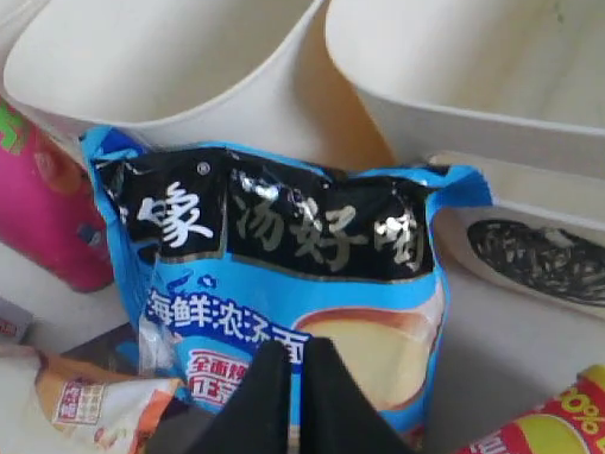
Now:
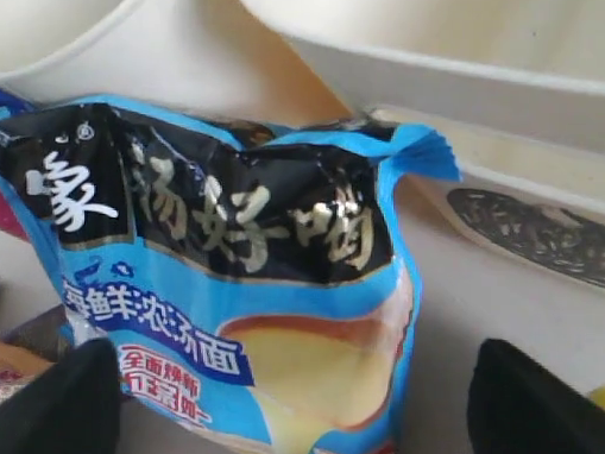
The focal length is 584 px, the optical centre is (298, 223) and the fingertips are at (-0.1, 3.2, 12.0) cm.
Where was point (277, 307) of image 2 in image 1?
[348, 301]
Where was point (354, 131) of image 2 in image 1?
[421, 168]
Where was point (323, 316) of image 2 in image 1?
[384, 308]
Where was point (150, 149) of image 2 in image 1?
[258, 180]
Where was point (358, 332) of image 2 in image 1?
[408, 323]
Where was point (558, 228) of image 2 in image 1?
[554, 249]
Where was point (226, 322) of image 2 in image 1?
[303, 316]
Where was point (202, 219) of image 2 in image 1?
[298, 231]
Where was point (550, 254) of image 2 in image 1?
[544, 276]
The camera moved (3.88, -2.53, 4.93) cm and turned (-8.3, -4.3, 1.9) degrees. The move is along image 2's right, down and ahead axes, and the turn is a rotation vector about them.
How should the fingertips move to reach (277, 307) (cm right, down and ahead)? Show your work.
In image 1: (348, 301)
Lens distortion: small
With the camera's turn undone = (348, 301) rotated by (8.3, 4.3, -1.9) degrees = (393, 214)
Shift in x = 393 - 277 = 116 px
Pixels from centre = 393 - 298 = 95 px
Depth = (focal length · move right - pixels from centre · move ahead) / shift = (584 · 3.88 - 95 · 4.93) / 116 = (2265.92 - 468.35) / 116 = 1797.57 / 116 = 15.5 cm
Right of the camera = (x - centre x) · depth / focal length = (277 - 298) · 15.5 / 584 = -0.6 cm
Down from the camera = (y - centre y) · depth / focal length = (307 - 223) · 15.5 / 584 = 2.2 cm
Offset = (right, down, depth) - fingertips = (-0.6, 2.2, 15.5) - (-0.1, 3.2, 12.0) = (-0.5, -1.0, 3.5) cm
Between the fingers? no
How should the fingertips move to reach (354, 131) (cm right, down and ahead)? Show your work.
In image 1: (421, 168)
Lens distortion: small
With the camera's turn undone = (421, 168) rotated by (8.3, 4.3, -1.9) degrees = (468, 74)
Shift in x = 468 - 354 = 114 px
Pixels from centre = 468 - 298 = 170 px
Depth = (focal length · move right - pixels from centre · move ahead) / shift = (584 · 3.88 - 170 · 4.93) / 114 = (2265.92 - 838.1) / 114 = 1427.82 / 114 = 12.5 cm
Right of the camera = (x - centre x) · depth / focal length = (354 - 298) · 12.5 / 584 = 1.2 cm
Down from the camera = (y - centre y) · depth / focal length = (131 - 223) · 12.5 / 584 = -2.0 cm
Offset = (right, down, depth) - fingertips = (1.2, -2.0, 12.5) - (-0.1, 3.2, 12.0) = (1.3, -5.2, 0.5) cm
Between the fingers? no
